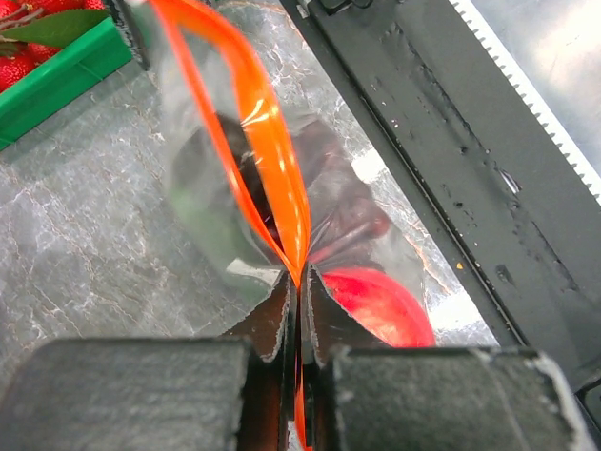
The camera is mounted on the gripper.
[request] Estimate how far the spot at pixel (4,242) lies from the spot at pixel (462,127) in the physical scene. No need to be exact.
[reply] About 50 centimeters
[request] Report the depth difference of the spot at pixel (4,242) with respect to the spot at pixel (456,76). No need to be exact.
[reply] About 7 centimeters
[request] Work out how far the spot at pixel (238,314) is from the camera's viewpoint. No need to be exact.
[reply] About 37 centimeters
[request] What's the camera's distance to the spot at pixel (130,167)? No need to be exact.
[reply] About 40 centimeters
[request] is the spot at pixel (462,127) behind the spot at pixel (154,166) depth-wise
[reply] No
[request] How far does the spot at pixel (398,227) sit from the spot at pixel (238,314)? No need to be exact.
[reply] About 17 centimeters
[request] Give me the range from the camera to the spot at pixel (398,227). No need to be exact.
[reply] About 35 centimeters
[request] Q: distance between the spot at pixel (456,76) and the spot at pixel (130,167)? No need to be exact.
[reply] About 34 centimeters
